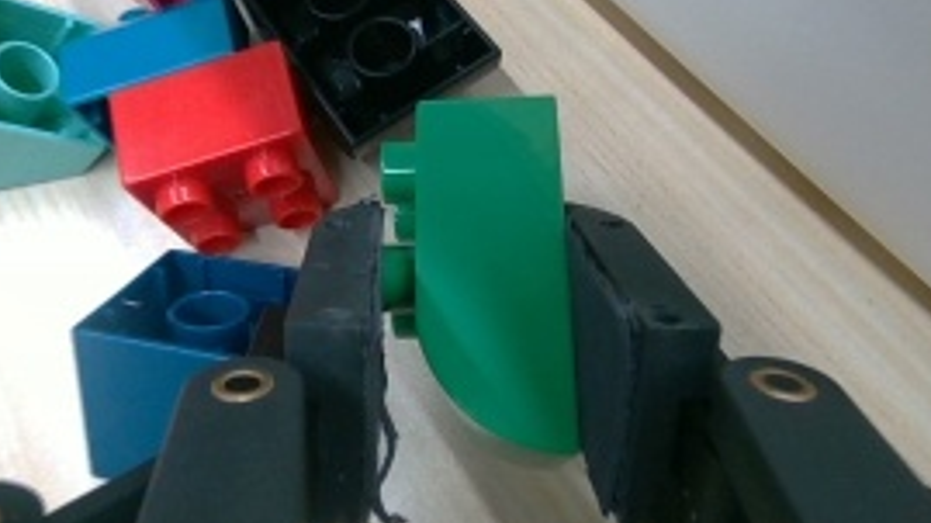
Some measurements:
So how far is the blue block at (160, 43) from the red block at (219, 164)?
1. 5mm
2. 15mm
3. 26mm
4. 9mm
3
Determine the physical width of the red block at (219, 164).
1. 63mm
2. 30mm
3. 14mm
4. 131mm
2
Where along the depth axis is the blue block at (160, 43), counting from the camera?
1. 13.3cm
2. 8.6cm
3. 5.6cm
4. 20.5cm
1
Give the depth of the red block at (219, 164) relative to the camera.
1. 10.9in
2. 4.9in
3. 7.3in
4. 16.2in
2
